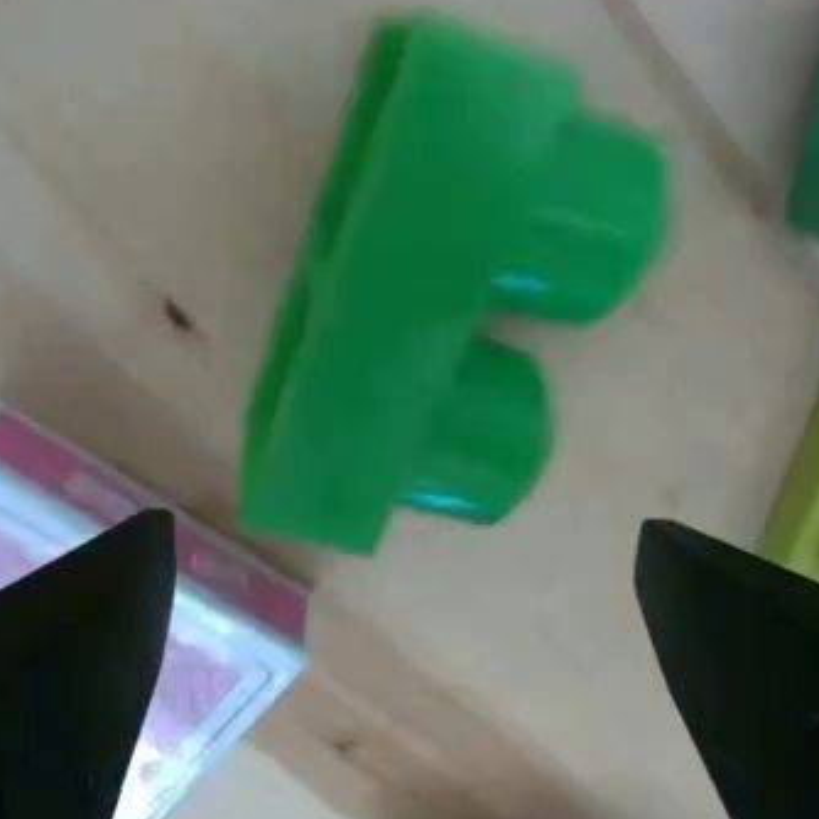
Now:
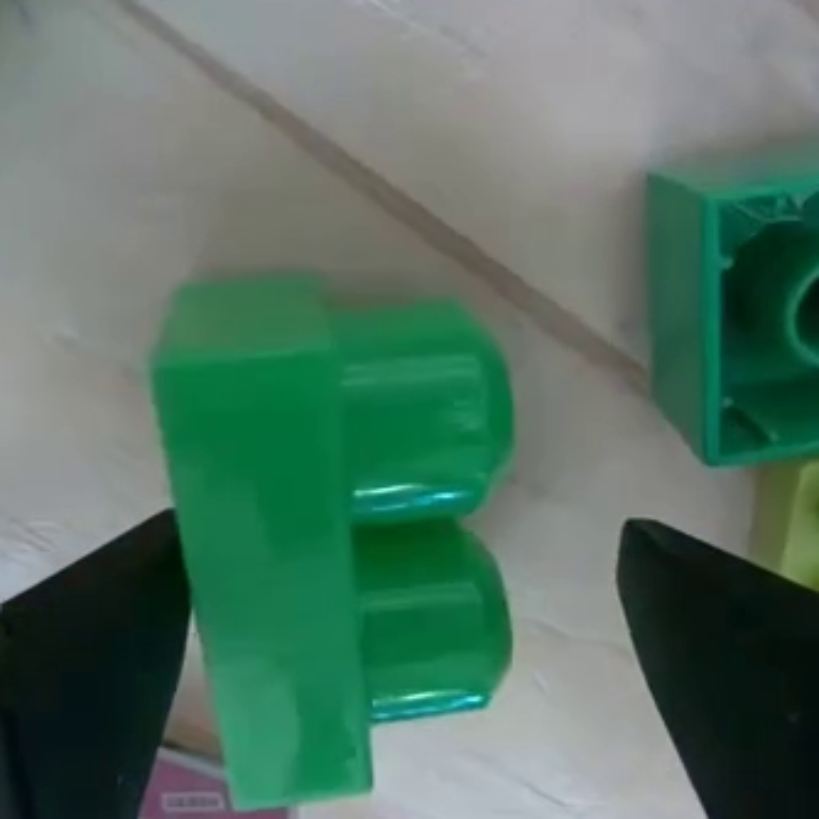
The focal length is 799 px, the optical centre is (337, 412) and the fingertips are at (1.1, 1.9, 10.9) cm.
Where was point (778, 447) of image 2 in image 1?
out of view
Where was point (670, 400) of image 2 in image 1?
[814, 206]
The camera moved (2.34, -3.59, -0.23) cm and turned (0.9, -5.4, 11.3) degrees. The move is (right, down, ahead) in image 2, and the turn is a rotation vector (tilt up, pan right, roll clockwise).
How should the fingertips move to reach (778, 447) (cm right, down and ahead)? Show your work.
In image 1: out of view, so can't triangulate
Depth ≈ 8.9 cm
Right of the camera = (x − centre x) × depth ÷ focal length = (778 − 337) × 8.9 ÷ 799 = 4.9 cm
Down from the camera = (y − centre y) × depth ÷ focal length = (447 − 412) × 8.9 ÷ 799 = 0.4 cm
Offset = (right, down, depth) − fingertips = (4.9, 0.4, 8.9) − (1.1, 1.9, 10.9) = (3.8, -1.5, -2.0) cm
Between the fingers? no
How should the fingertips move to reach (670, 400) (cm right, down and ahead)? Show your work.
In image 1: (814, 206)
Lens distortion: small
With the camera's turn undone = (814, 206) rotated by (-0.9, 5.4, -11.3) degrees = (867, 105)
Disparity in y = 105 − 400 = -295 px
Pixels from centre = 105 − 412 = -307 px
Depth = (focal length × move down − pixels from centre × move ahead) ÷ disparity = (799 × (-3.59) − (-307) × (-0.23)) ÷ (-295) = (-2868.41 − 70.61) ÷ (-295) = -2939.02 ÷ (-295) = 10.0 cm
Right of the camera = (x − centre x) × depth ÷ focal length = (670 − 337) × 10.0 ÷ 799 = 4.2 cm
Down from the camera = (y − centre y) × depth ÷ focal length = (400 − 412) × 10.0 ÷ 799 = -0.2 cm
Offset = (right, down, depth) − fingertips = (4.2, -0.2, 10.0) − (1.1, 1.9, 10.9) = (3.1, -2.1, -0.9) cm
Between the fingers? no
